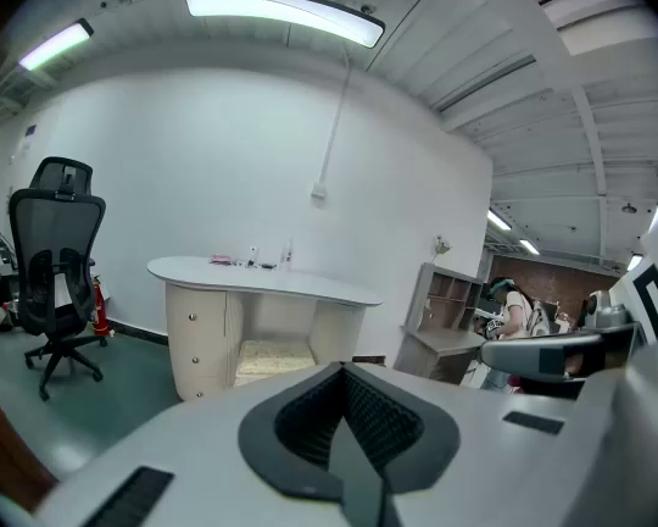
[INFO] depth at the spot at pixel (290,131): 1.13 meters
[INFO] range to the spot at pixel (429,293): 1.51 meters
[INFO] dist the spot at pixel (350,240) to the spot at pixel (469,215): 1.39 meters
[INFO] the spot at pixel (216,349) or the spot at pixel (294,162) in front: The spot at pixel (216,349)
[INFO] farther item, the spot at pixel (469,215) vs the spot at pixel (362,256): The spot at pixel (469,215)
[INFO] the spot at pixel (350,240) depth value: 1.32 meters
